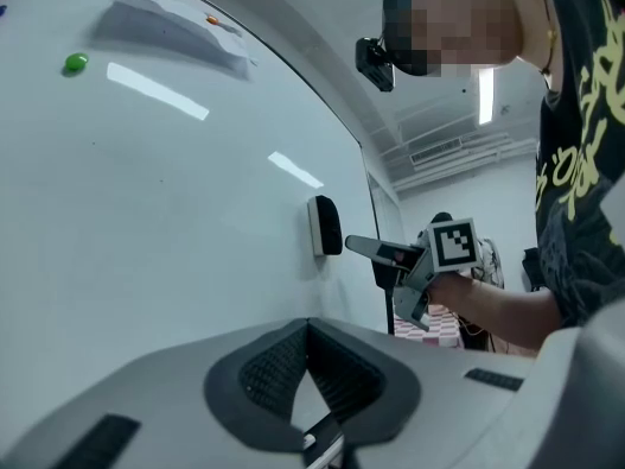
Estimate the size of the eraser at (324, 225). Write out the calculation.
Physical size ≈ 10.9 cm
Opposite edges: (320, 194), (329, 256)
Size in the image = √((329 − 320)² + (256 − 194)²) = 63 px
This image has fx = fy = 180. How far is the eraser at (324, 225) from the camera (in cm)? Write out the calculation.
Depth = focal length × physical size ÷ size in the image = 180 × 10.9 ÷ 63 = 31.1 cm
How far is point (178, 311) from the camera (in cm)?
13.4
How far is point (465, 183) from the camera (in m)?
3.127
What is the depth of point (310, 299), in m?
0.272
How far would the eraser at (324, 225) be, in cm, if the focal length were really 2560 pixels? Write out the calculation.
Depth = focal length × physical size ÷ size in the image = 2560 × 10.9 ÷ 63 = 442.9 cm
